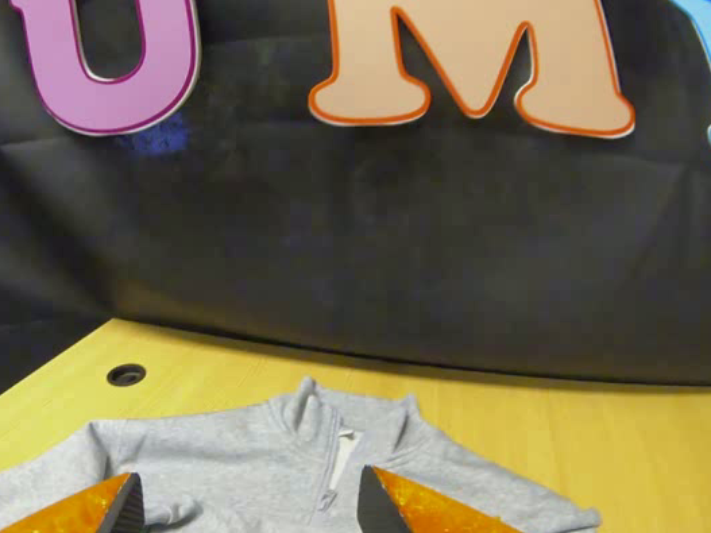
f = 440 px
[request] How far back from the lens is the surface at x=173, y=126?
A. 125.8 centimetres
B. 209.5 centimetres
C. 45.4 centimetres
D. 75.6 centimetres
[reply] C
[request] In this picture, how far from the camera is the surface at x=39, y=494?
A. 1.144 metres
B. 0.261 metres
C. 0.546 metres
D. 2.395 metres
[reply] B
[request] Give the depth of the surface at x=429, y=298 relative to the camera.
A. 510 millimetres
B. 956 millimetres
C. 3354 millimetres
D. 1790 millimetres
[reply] A
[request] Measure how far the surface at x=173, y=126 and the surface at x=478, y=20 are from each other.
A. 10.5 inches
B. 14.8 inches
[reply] B
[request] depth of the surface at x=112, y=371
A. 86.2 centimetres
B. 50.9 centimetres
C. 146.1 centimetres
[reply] B
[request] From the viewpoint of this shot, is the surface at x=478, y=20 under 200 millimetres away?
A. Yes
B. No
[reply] B
